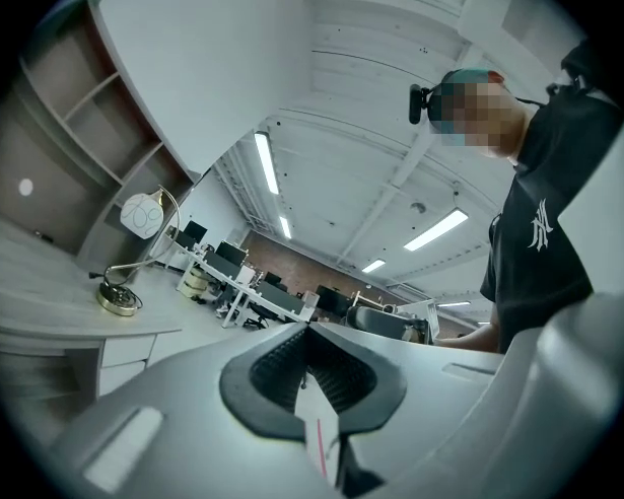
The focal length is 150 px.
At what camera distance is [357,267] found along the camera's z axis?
4681 millimetres

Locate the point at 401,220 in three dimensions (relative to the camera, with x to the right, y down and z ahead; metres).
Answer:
(1.588, -0.514, 2.484)

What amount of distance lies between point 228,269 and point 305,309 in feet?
5.000

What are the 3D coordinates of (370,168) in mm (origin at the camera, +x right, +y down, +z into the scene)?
(813, -1114, 1898)

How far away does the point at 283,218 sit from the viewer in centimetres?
375.4

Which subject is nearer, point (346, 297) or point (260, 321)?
point (260, 321)

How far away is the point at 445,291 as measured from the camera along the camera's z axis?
3876 mm

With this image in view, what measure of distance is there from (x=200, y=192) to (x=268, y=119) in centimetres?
264.9

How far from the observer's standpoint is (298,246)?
16.459 ft

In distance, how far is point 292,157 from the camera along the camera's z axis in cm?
230.3

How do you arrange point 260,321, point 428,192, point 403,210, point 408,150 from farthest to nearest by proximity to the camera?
point 260,321 → point 403,210 → point 428,192 → point 408,150

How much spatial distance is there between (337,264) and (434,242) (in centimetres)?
291.5

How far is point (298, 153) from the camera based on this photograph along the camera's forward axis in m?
1.989

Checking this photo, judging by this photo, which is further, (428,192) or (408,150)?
(428,192)

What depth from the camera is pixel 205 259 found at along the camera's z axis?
2.554 meters

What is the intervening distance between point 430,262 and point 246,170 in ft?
15.384

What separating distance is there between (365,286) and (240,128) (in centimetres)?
505.1

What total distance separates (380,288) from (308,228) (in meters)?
3.142

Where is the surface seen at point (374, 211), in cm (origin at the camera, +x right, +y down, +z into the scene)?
(103.0, -62.3, 236.8)

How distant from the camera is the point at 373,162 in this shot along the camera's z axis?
5.874 feet

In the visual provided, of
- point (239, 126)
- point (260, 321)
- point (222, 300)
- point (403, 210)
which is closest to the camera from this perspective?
point (239, 126)

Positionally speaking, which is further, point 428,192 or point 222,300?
point 222,300

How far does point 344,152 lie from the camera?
72.87 inches
